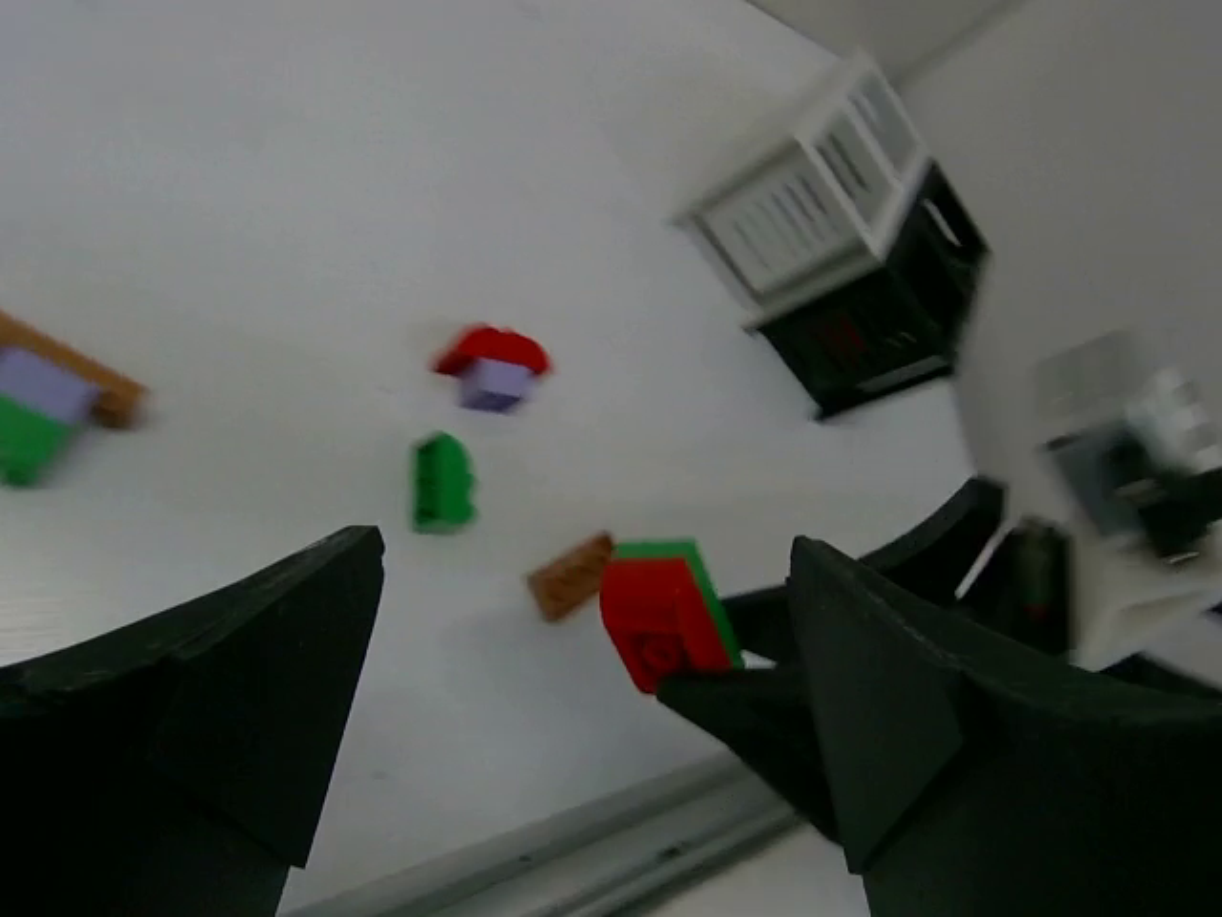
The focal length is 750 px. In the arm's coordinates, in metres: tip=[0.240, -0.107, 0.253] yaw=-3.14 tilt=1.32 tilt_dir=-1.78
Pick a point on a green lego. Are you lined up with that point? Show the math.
Green lego: pixel (443, 482)
Going straight down, the gripper lands at: (240, 655)
Offset right in the picture ~ 0.074 m
Offset up in the picture ~ 0.089 m
Picture right, in the arm's axes = (cos(yaw), sin(yaw)) = (cos(-3.14), sin(-3.14)) = (-1.000, -0.002)
Picture up, in the arm's axes = (-sin(yaw), cos(yaw)) = (0.002, -1.000)
Move = offset right * picture right + offset up * picture up = 0.074 * (-1.000, -0.002) + 0.089 * (0.002, -1.000) = (-0.074, -0.089) m
New position = tip + move = (0.240, -0.107) + (-0.074, -0.089) = (0.166, -0.196) m
Length of the move = sqrt((-0.074)**2 + (-0.089)**2) = 0.116 m
Lined up (within 0.02 m)? 0.116 >= 0.02, so no
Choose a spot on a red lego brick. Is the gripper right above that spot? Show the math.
Red lego brick: pixel (659, 625)
Going straight down, the gripper lands at: (240, 655)
Offset right in the picture ~ 0.088 m
Offset up in the picture ~ 0.002 m
Picture right, in the arm's axes = (cos(yaw), sin(yaw)) = (cos(-3.14), sin(-3.14)) = (-1.000, -0.002)
Picture up, in the arm's axes = (-sin(yaw), cos(yaw)) = (0.002, -1.000)
Move = offset right * picture right + offset up * picture up = 0.088 * (-1.000, -0.002) + 0.002 * (0.002, -1.000) = (-0.088, -0.002) m
New position = tip + move = (0.240, -0.107) + (-0.088, -0.002) = (0.152, -0.109) m
Length of the move = sqrt((-0.088)**2 + (-0.002)**2) = 0.088 m
Lined up (within 0.02 m)? 0.088 >= 0.02, so no
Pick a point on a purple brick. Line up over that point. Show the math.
Purple brick: pixel (35, 383)
Going straight down, the gripper lands at: (240, 655)
Offset right in the picture ~ -0.097 m
Offset up in the picture ~ 0.089 m
Picture right, in the arm's axes = (cos(yaw), sin(yaw)) = (cos(-3.14), sin(-3.14)) = (-1.000, -0.002)
Picture up, in the arm's axes = (-sin(yaw), cos(yaw)) = (0.002, -1.000)
Move = offset right * picture right + offset up * picture up = -0.097 * (-1.000, -0.002) + 0.089 * (0.002, -1.000) = (0.097, -0.089) m
New position = tip + move = (0.240, -0.107) + (0.097, -0.089) = (0.337, -0.196) m
Length of the move = sqrt(0.097**2 + (-0.089)**2) = 0.132 m
Lined up already (within 0.02 m)? 0.132 >= 0.02, so no
